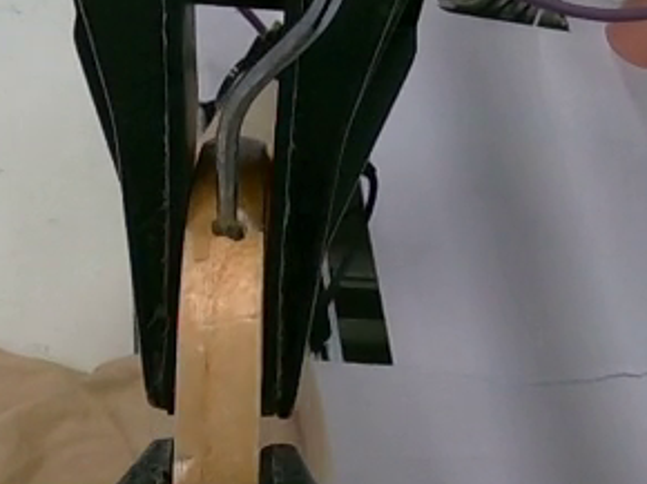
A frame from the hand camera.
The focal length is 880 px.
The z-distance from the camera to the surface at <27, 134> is 23 inches.
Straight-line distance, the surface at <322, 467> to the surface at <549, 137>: 15 inches.
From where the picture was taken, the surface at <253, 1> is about 7 inches away.
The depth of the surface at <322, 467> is 20 inches.
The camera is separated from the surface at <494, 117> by 30 inches.
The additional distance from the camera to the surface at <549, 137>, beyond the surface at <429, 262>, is 5 inches.
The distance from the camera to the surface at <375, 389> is 22 inches.
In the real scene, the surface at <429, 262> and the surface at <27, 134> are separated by 12 inches, point to point.
